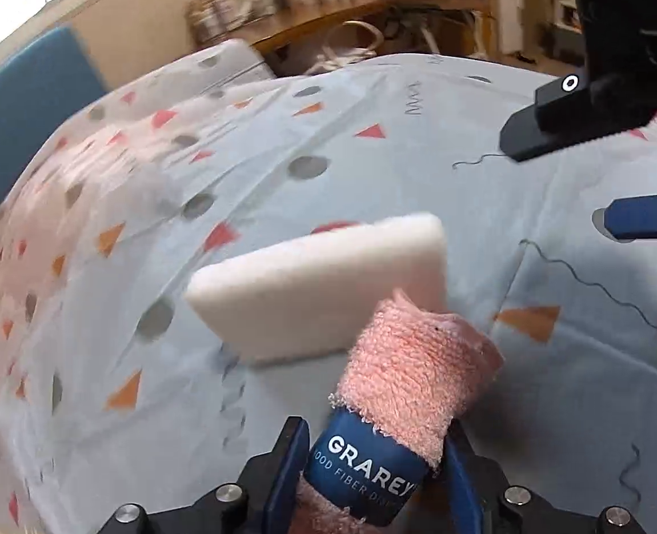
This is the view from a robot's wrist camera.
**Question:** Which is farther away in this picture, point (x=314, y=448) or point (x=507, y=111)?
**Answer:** Point (x=507, y=111).

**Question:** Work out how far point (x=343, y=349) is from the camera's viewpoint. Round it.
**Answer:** Roughly 16 cm.

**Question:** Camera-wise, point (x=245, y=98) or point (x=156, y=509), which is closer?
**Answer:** Point (x=156, y=509).

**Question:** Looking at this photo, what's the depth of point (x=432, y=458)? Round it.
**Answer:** Roughly 9 cm.

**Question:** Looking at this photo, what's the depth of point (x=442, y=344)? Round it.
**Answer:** Roughly 11 cm.

